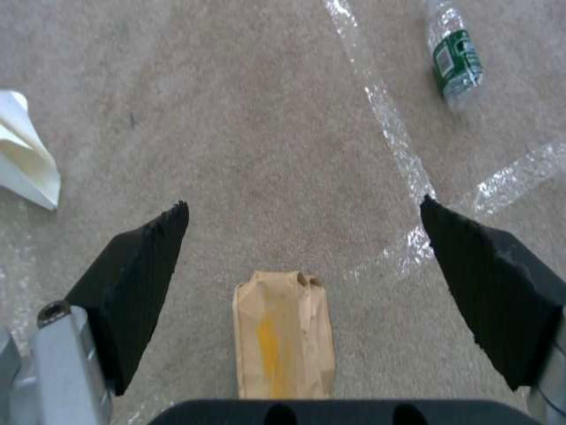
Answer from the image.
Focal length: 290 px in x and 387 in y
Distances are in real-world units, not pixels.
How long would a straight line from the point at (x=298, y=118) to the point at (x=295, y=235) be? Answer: Approximately 137 mm.
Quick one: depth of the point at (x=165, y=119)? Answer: Approximately 409 mm.
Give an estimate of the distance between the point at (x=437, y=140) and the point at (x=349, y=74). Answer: Approximately 163 mm.
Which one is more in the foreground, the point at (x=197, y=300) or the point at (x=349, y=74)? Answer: The point at (x=197, y=300).
